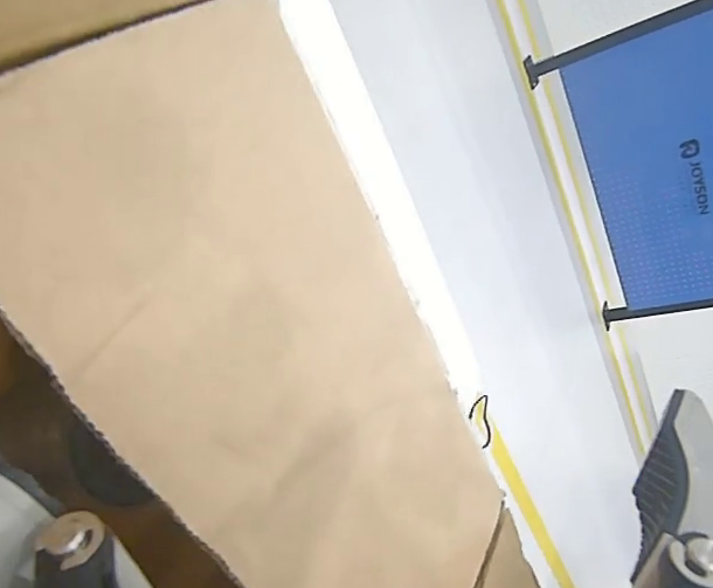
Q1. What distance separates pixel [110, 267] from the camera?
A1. 12.0 cm

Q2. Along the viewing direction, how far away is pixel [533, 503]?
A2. 235.7 cm

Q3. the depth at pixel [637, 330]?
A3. 332.4 cm

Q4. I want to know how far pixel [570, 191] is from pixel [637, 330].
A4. 97.5 cm

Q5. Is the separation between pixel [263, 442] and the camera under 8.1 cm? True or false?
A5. False

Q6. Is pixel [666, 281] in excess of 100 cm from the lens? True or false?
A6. True

